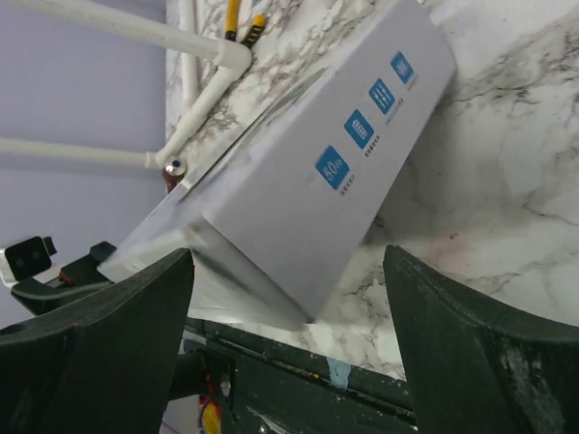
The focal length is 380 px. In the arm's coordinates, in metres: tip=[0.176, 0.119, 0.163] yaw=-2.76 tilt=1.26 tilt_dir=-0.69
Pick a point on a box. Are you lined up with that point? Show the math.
Box: pixel (277, 217)
Spot straight below the gripper: (287, 254)
Error right in the image ≈ 0.006 m (measured in the arm's xy plane; from this camera angle, the point appears left of the landing spot)
Error up in the image ≈ 0.014 m
Image right, in the arm's axes = (cos(yaw), sin(yaw)) = (cos(-2.76), sin(-2.76)) = (-0.928, -0.372)
Image up, in the arm's axes = (-sin(yaw), cos(yaw)) = (0.372, -0.928)
Move = error right · image right + error up · image up = 0.006 · (-0.928, -0.372) + 0.014 · (0.372, -0.928) = (0.000, -0.015) m
Target = tip + move = (0.176, 0.119) + (0.000, -0.015) = (0.176, 0.104) m
Length of the move = √(0.000² + (-0.015)²) = 0.015 m
Lined up (within 0.02 m)? 0.015 < 0.02, so yes
